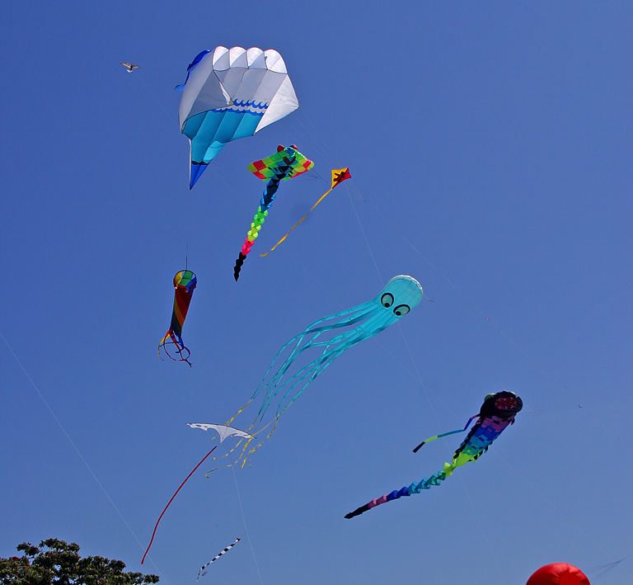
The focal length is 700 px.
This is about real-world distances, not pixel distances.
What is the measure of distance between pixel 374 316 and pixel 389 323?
16.3 inches

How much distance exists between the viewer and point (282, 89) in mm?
20453

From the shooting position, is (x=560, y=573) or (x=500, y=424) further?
(x=500, y=424)

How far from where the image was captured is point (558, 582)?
36.2 feet

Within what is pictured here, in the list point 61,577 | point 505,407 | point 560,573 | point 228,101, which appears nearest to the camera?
point 560,573

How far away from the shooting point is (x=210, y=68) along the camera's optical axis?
62.7 feet

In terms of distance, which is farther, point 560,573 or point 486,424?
point 486,424

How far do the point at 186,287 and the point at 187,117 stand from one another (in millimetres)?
5291

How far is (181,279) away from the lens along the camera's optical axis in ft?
71.9

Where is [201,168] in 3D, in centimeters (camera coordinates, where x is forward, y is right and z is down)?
(2058, -340, -366)

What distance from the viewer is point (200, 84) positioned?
19281 millimetres

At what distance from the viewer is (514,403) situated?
53.7 feet

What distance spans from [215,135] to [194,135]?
1.95 feet

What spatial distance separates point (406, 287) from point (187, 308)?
312 inches

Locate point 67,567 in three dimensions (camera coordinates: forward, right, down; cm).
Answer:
(2298, -821, 907)

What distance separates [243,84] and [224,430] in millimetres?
9879

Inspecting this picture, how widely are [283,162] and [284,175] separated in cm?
38

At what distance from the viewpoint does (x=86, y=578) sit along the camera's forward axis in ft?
75.7

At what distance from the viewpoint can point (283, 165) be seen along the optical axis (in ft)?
64.7

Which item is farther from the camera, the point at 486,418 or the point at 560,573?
the point at 486,418

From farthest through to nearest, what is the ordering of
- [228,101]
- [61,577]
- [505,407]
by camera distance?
1. [61,577]
2. [228,101]
3. [505,407]

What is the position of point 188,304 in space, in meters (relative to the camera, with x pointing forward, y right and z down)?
(21.86, -4.03, 0.39)

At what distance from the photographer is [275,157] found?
19703mm
